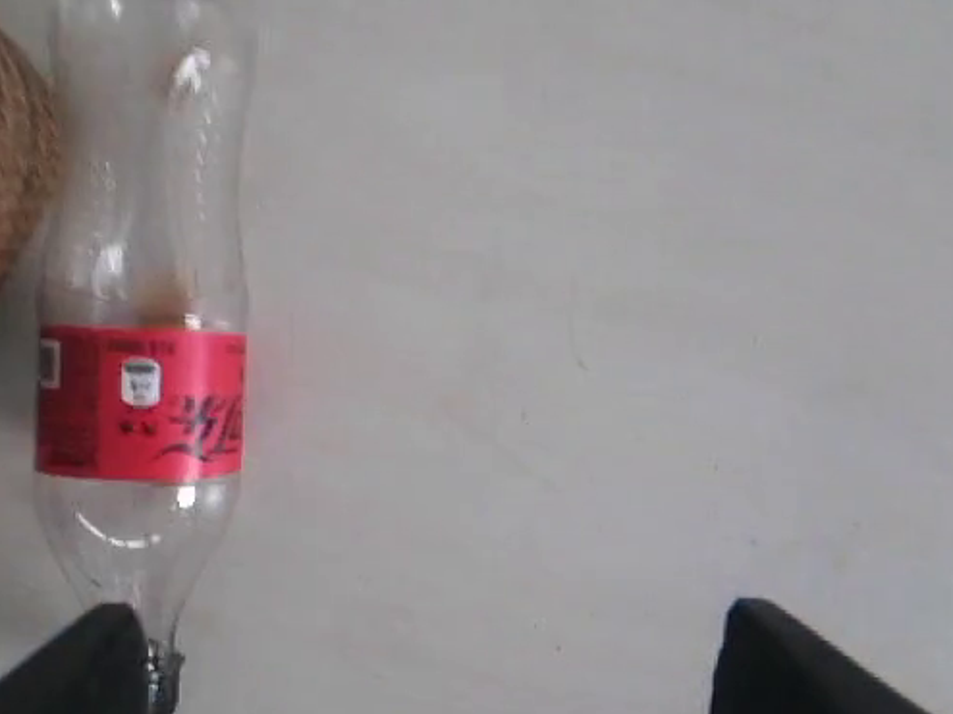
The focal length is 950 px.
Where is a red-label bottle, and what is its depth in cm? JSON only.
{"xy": [143, 388], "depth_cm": 27.5}
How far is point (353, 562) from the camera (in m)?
0.337
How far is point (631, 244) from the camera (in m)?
0.334
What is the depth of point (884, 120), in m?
0.334
